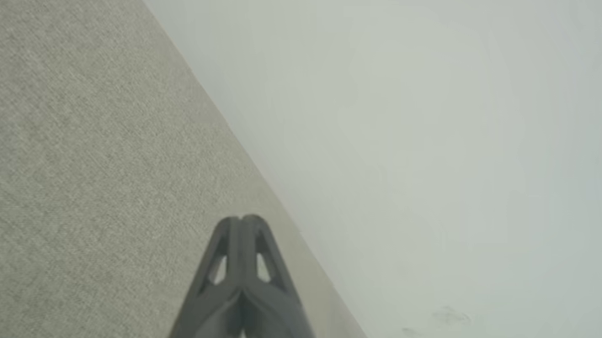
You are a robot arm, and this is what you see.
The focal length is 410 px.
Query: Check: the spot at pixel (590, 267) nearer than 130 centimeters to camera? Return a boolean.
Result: true
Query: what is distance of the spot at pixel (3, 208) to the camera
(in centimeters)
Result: Its depth is about 15.5 centimeters.
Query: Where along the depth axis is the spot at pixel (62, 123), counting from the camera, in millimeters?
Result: Approximately 203 millimeters.
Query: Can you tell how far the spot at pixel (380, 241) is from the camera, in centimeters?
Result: Roughly 76.1 centimeters from the viewpoint.
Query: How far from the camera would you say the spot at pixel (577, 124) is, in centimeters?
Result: Close to 63.4 centimeters.
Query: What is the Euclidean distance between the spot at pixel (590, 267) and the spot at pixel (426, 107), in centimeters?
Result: 48.9 centimeters or so.
